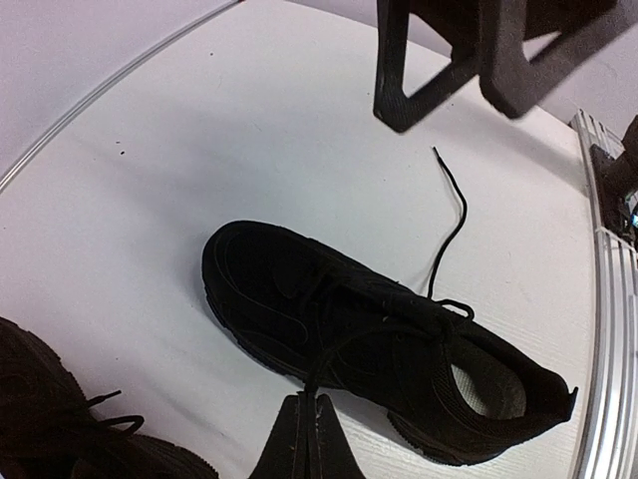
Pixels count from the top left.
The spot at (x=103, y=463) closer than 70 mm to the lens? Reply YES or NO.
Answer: NO
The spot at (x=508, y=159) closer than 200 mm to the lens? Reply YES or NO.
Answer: NO
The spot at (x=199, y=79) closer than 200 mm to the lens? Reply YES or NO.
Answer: NO
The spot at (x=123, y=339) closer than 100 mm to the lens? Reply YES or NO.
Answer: NO
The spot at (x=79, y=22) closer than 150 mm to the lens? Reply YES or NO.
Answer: NO
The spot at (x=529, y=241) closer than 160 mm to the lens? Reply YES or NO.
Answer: NO
